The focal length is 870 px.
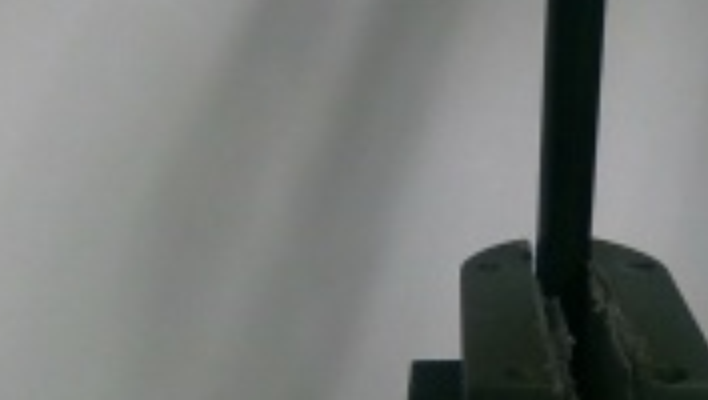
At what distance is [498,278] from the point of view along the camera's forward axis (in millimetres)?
115

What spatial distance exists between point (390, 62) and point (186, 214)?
0.212 ft

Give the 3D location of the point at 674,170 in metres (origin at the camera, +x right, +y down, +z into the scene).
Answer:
(0.079, -0.008, 0.207)

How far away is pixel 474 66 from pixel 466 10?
0.72 inches

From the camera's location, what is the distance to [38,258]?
0.21 m

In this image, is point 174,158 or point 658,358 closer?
point 658,358

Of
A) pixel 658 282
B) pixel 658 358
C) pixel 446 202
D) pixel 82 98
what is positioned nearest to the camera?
pixel 658 358

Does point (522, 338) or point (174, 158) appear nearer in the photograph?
point (522, 338)

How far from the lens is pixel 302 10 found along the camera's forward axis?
0.24 meters

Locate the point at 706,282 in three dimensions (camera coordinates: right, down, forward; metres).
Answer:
(0.082, 0.019, 0.193)

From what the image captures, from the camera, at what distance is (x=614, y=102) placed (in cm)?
21.8

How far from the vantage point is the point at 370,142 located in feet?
0.72

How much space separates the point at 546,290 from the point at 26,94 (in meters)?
0.17

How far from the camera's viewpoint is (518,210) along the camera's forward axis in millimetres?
206

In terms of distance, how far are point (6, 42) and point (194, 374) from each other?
0.11m

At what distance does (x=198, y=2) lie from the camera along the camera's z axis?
0.804 feet

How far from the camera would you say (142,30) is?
0.24 metres

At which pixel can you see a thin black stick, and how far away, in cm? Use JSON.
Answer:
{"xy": [578, 38], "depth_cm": 9.3}
